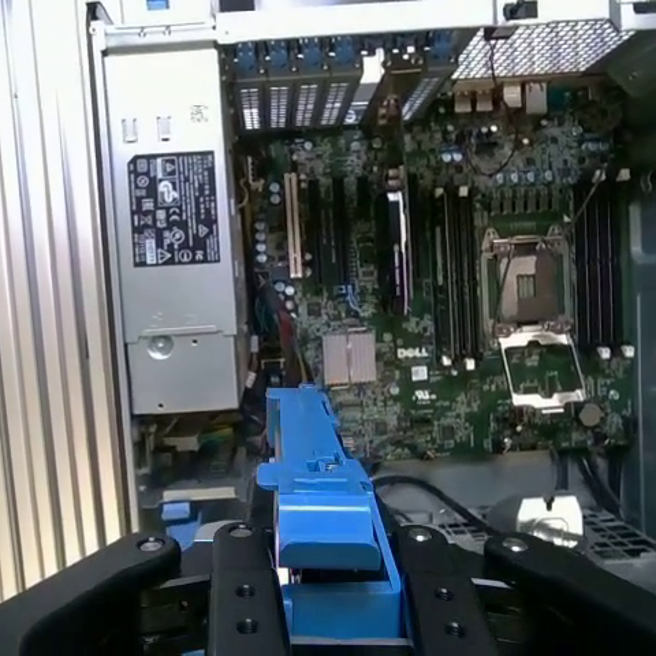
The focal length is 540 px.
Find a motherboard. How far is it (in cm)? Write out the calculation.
Position in the image: (440, 263)
Edges: (428, 115), (457, 454)
Size in pixels = sqrt((457 - 428)^2 + (454 - 115)^2) = 340 px
Physical size ≈ 29.4 cm
Distance = focal length * physical size / size in pixels = 540 * 29.4 / 340 = 46.7 cm
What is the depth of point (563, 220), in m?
0.46
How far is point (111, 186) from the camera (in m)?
0.31
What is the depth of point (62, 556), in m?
0.51
